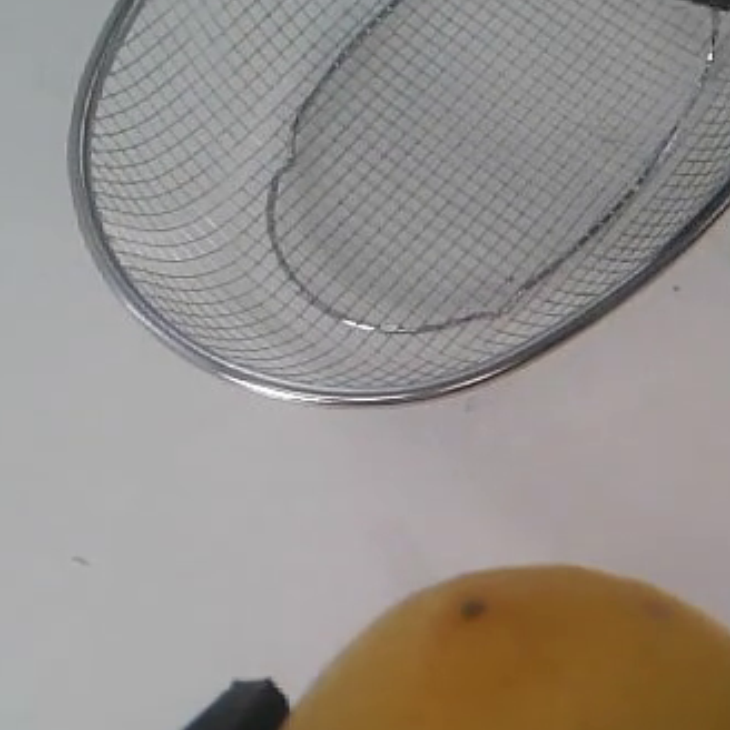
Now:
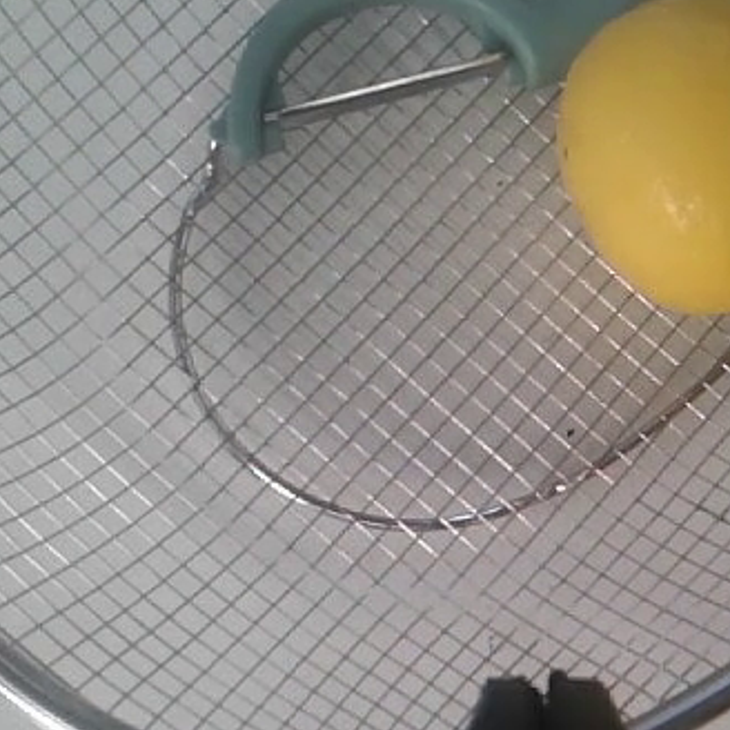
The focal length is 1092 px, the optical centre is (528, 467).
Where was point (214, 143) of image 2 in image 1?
[291, 138]
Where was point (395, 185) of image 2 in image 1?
[395, 150]
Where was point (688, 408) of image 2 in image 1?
[583, 256]
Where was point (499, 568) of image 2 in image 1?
[469, 359]
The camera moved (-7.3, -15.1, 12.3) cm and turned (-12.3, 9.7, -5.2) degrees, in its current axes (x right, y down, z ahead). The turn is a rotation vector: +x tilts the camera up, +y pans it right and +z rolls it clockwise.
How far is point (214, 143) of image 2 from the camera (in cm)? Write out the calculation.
In image 1: (291, 138)
Lens distortion: small
Corrected for the turn = (291, 138) rotated by (12.3, -9.7, 5.2) degrees = (100, -201)
Parallax in y = -201 - 143 = -344 px
Pixels from centre = -201 - 467 = -668 px
Depth = (focal length · move down - pixels from centre · move ahead) / parallax = (1092 · (-15.1) - (-668) · 12.3) / (-344) = (-16489.2 - (-8216.4)) / (-344) = -8272.8 / (-344) = 24.0 cm
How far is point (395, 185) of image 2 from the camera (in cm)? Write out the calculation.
In image 1: (395, 150)
Lens distortion: small
Corrected for the turn = (395, 150) rotated by (12.3, -9.7, 5.2) degrees = (224, -165)
Parallax in y = -165 - 185 = -350 px
Pixels from centre = -165 - 467 = -632 px
Depth = (focal length · move down - pixels from centre · move ahead) / parallax = (1092 · (-15.1) - (-632) · 12.3) / (-350) = (-16489.2 - (-7773.6)) / (-350) = -8715.6 / (-350) = 24.9 cm
